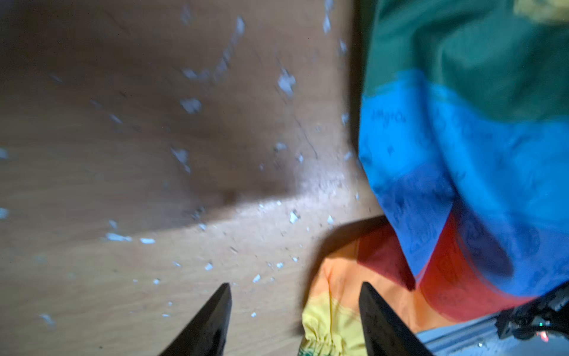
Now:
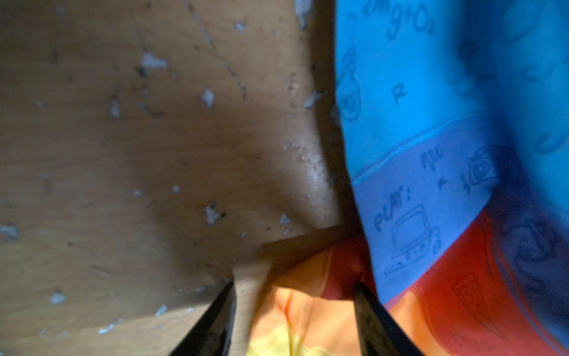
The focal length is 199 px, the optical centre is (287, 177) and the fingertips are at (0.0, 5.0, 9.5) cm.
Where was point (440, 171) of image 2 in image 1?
[419, 189]
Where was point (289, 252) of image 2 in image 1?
[332, 241]
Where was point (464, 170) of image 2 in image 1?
[433, 187]
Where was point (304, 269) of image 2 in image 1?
[342, 251]
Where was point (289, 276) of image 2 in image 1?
[333, 256]
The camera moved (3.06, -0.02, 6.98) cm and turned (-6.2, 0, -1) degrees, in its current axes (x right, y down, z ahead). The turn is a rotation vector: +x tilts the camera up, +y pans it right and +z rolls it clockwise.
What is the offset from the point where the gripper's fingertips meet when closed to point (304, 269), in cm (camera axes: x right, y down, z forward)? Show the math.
Match in image 1: (342, 251)
Lens distortion: small
With the camera's turn undone = (342, 251) rotated by (6.2, 0, 1) degrees = (339, 228)
Parallax in y = 228 − 269 = -41 px
Pixels from centre = 228 − 177 = 51 px
Depth = (focal length × move down − pixels from centre × move ahead) ÷ parallax = (199 × (-0.02) − 51 × 6.98) ÷ (-41) = (-3.98 − 355.98) ÷ (-41) = -359.96 ÷ (-41) = 8.8 cm
Right of the camera ≈ 0.7 cm
Down from the camera ≈ 3.8 cm
From the fingertips = (right, down, depth) − fingertips = (0.7, 3.8, 8.8) − (0.0, 5.0, 9.5) = (0.7, -1.2, -0.7) cm
Would closing now pinch that exact spot? maybe
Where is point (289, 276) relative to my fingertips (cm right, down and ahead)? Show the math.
Match in image 1: (333, 256)
Lens distortion: small
With the camera's turn undone = (333, 256) rotated by (6.2, 0, 1) degrees = (330, 233)
Parallax in y = 233 − 276 = -43 px
Pixels from centre = 233 − 177 = 56 px
Depth = (focal length × move down − pixels from centre × move ahead) ÷ parallax = (199 × (-0.02) − 56 × 6.98) ÷ (-43) = (-3.98 − 390.88) ÷ (-43) = -394.86 ÷ (-43) = 9.2 cm
Right of the camera ≈ 0.1 cm
Down from the camera ≈ 4.3 cm
From the fingertips = (right, down, depth) − fingertips = (0.1, 4.3, 9.2) − (0.0, 5.0, 9.5) = (0.1, -0.7, -0.3) cm
Would closing now pinch that exact spot? yes
